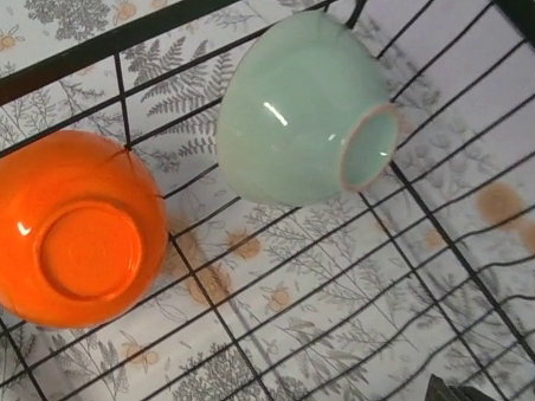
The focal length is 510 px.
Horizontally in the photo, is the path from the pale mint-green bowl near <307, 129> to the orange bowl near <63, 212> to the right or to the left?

Left.

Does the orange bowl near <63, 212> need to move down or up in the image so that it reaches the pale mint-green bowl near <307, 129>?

Up.

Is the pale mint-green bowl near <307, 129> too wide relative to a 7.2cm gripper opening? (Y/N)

Y.

